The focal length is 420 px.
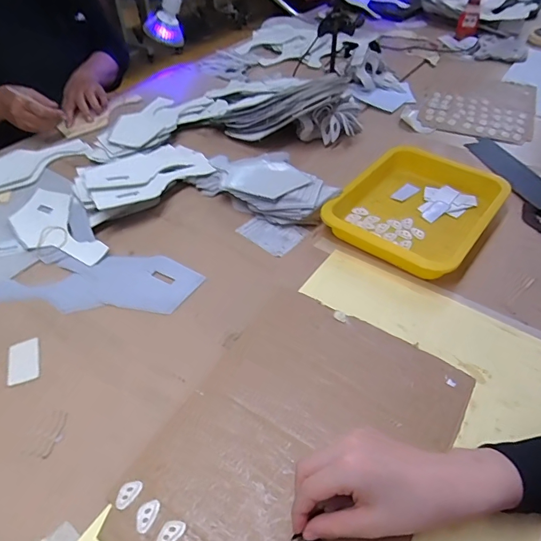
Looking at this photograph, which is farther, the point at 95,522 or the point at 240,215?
the point at 240,215

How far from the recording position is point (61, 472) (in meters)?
0.390

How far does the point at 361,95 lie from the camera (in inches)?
38.69

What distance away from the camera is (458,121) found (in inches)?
35.87

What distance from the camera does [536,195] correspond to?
0.663 meters

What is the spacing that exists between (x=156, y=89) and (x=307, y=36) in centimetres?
48.0

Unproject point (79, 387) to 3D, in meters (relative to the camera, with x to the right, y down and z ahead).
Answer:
(-0.200, 0.122, 0.443)

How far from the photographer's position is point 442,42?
123.5 cm

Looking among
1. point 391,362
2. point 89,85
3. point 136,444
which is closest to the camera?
point 136,444

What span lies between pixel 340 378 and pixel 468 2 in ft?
4.717

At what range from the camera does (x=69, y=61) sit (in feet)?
3.084

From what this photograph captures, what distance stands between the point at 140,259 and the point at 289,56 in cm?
83.6

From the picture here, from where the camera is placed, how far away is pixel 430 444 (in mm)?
401

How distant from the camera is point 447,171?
669mm

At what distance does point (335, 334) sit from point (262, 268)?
13.4 centimetres

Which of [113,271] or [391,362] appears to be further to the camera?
[113,271]

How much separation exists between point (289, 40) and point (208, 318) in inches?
38.56

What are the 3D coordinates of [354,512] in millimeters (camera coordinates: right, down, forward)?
(62, 178, 311)

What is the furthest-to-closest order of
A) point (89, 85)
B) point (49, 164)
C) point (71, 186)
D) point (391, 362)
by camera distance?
point (89, 85), point (49, 164), point (71, 186), point (391, 362)

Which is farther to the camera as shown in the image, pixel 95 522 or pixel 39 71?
pixel 39 71

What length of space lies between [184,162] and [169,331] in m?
0.329

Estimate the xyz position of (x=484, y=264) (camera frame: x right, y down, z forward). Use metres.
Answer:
(0.288, -0.008, 0.567)

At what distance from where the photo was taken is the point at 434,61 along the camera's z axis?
46.45 inches
